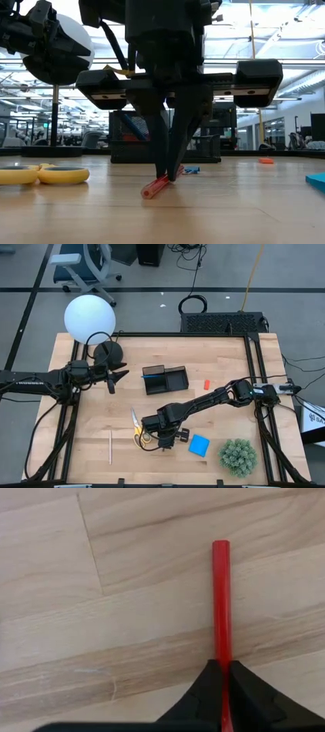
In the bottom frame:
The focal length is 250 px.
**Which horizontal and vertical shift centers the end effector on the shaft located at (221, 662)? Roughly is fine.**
left 1 mm, up 5 mm

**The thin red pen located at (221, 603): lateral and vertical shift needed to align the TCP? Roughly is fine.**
left 1 mm, up 29 mm

